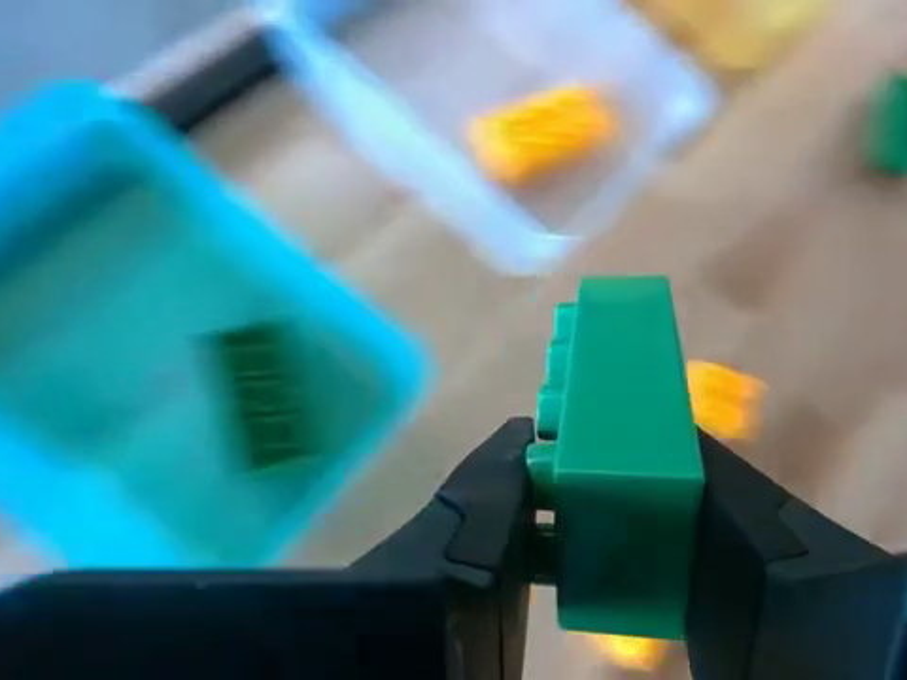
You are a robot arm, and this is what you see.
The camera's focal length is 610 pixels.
[request] Tell me whether the green block @ column 618, row 473 needs to go down or up in the image to reach the teal bin @ column 110, row 263.
[1] up
[2] down
[reply] 1
[request] Which way must the teal bin @ column 110, row 263 move to be centred horizontally in the photo, right or left?
[1] left
[2] right
[reply] 2
[request] Which horizontal direction in the frame leads the teal bin @ column 110, row 263 to the green block @ column 618, row 473?
[1] right
[2] left
[reply] 1
[request] The yellow block @ column 533, row 135 doesn't move. Which way, right or left, does the teal bin @ column 110, row 263 need to travel in the image to reach it?
[1] right
[2] left
[reply] 1
[request] Considering only the image's vertical axis, to reach the teal bin @ column 110, row 263, which way does the yellow block @ column 533, row 135 need to move?
[1] up
[2] down
[reply] 2
[request] Would the gripper, opening to 0.01 m, be too small for the green block @ column 618, row 473?
[1] No
[2] Yes
[reply] 2
